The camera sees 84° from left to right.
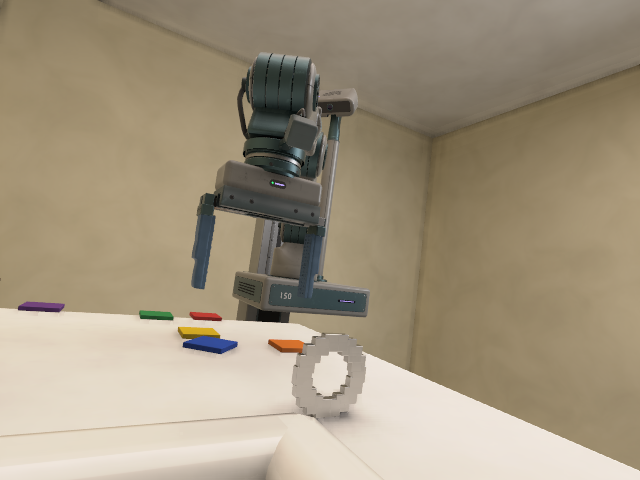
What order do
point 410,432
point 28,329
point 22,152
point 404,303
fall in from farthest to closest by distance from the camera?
point 404,303
point 22,152
point 28,329
point 410,432

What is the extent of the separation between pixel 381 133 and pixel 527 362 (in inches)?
91.62

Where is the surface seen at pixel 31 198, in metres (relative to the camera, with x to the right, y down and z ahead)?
(-1.761, -0.253, 2.168)

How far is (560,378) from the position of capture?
7.885 ft

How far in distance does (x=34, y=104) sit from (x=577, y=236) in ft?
11.926

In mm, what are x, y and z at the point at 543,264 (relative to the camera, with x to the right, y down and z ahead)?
(1648, 181, 2619)

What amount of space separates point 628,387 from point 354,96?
2.331 m

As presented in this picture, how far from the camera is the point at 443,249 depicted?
3.461 metres

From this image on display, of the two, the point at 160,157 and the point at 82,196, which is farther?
the point at 160,157

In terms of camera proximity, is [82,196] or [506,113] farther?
[506,113]

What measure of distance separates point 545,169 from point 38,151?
3.501 metres

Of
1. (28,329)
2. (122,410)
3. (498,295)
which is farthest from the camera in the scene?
(498,295)

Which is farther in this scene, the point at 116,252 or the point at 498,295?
the point at 498,295

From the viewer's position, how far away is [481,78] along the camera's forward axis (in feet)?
8.738

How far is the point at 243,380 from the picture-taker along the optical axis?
293 mm

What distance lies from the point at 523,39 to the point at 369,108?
1.395m

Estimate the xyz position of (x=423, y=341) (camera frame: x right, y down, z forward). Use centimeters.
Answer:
(101.9, 99.9, 349.6)

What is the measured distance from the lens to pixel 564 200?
100.89 inches

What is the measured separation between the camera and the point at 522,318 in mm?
2690

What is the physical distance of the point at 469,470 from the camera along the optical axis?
19.3 centimetres

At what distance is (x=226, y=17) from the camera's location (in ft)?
7.747

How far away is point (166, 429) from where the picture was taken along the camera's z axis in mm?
92

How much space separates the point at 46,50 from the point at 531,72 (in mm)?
3223
